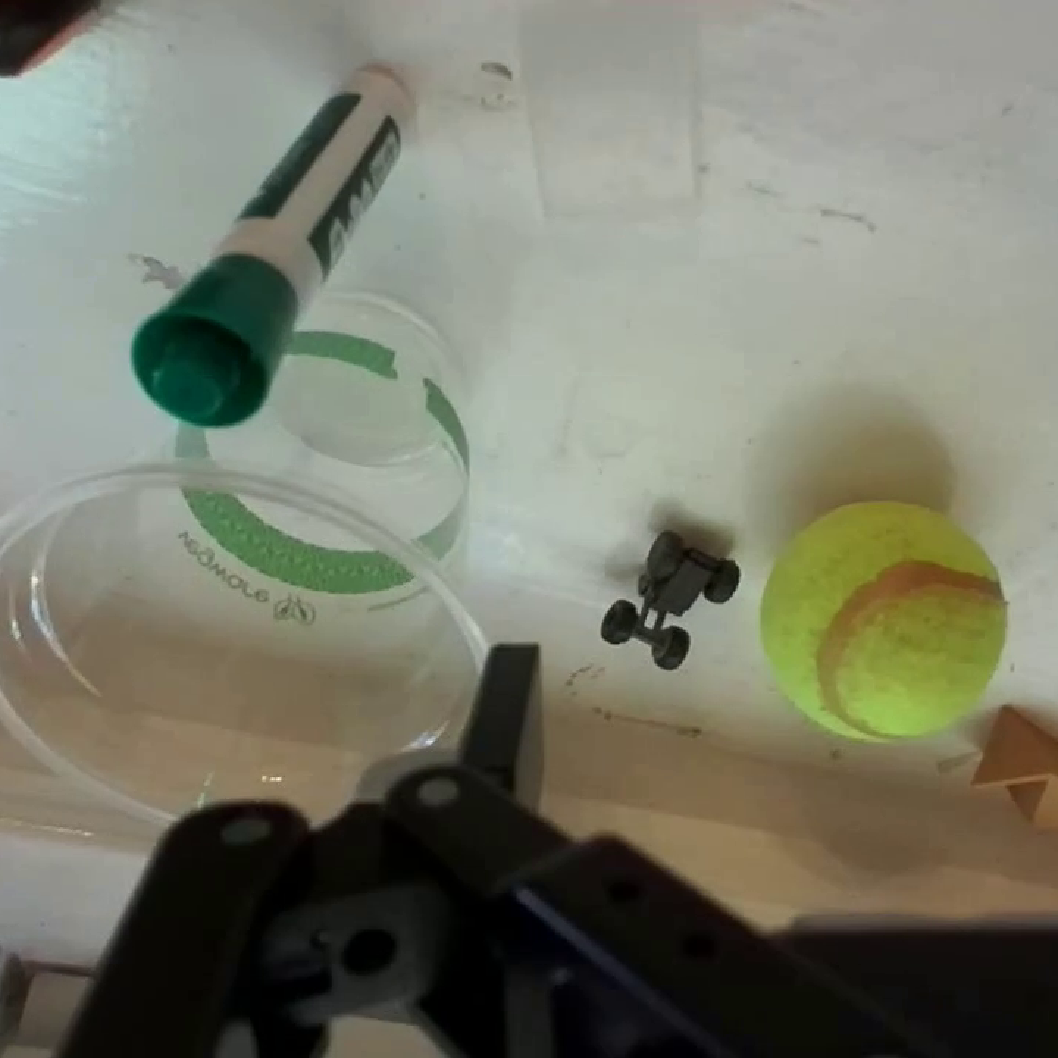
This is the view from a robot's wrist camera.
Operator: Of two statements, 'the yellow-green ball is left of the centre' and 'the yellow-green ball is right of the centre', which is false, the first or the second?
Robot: The first.
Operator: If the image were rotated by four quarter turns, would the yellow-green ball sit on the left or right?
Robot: Right.
